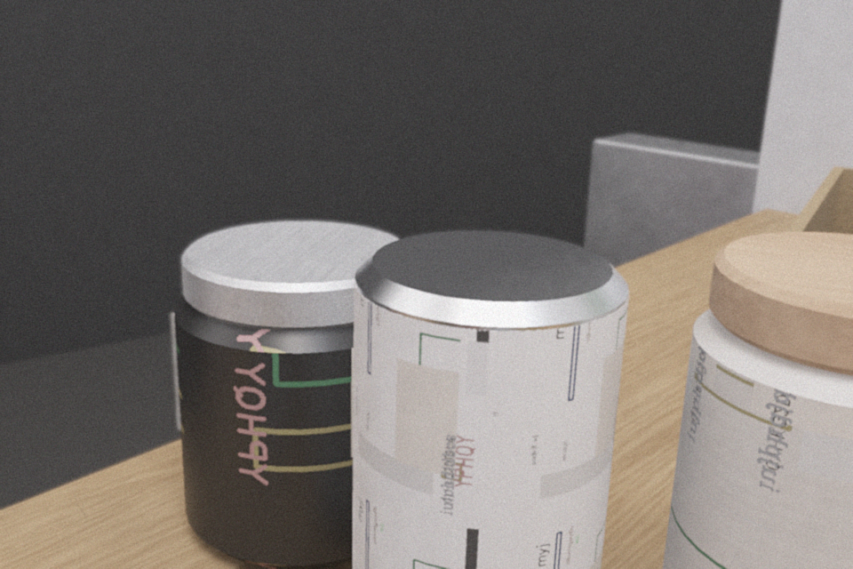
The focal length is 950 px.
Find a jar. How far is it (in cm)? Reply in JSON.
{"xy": [271, 389], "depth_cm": 28.4}
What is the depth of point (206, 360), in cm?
29.0
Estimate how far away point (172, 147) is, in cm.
239.7
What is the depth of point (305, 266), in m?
0.295
